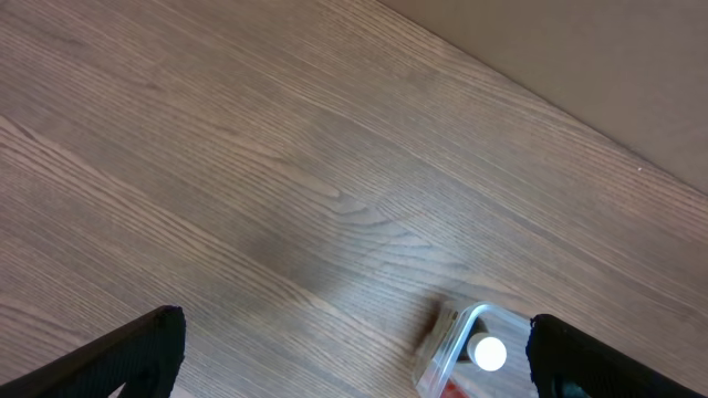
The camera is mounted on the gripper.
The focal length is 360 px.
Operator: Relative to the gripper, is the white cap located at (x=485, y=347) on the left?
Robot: Nope.
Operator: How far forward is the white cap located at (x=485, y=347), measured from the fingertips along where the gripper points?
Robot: It's 0.162 meters.
